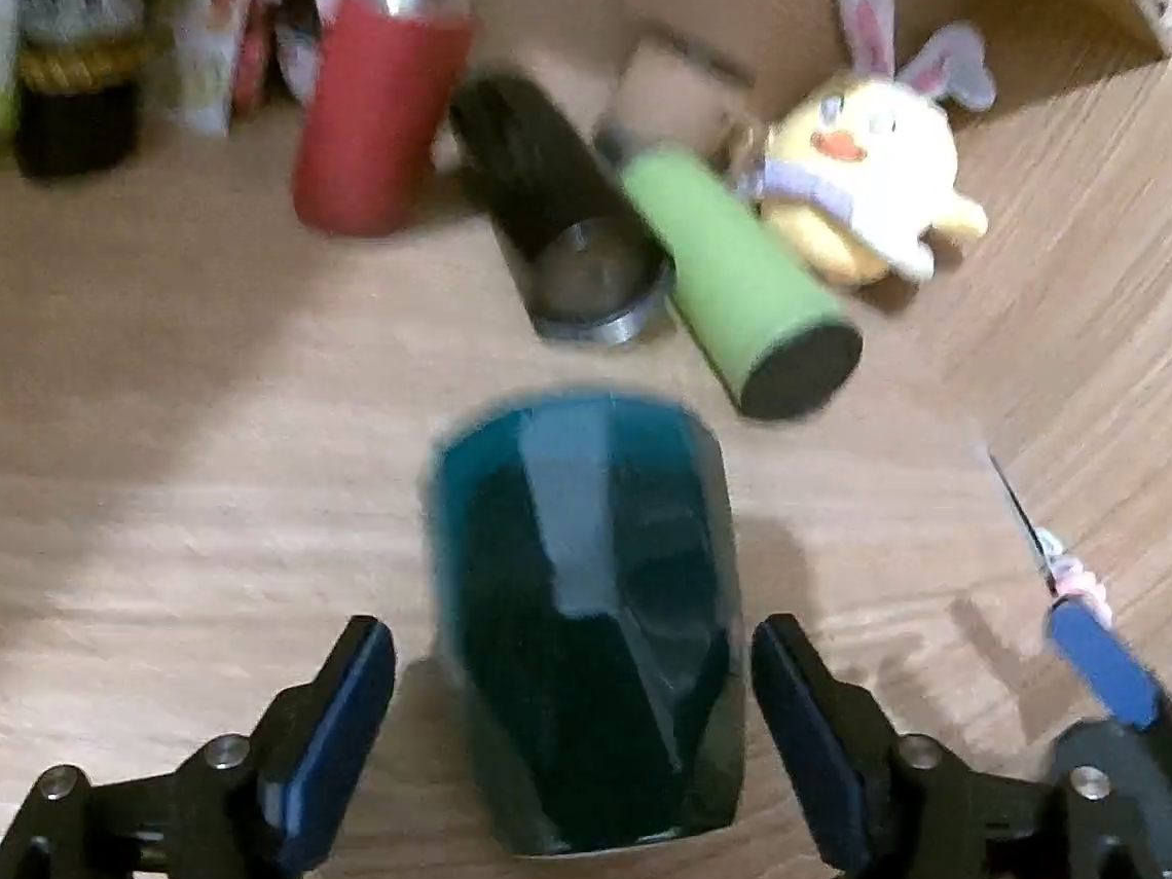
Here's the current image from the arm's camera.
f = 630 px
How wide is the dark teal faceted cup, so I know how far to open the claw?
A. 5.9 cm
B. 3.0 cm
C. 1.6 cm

A.

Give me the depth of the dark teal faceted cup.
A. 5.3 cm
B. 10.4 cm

B.

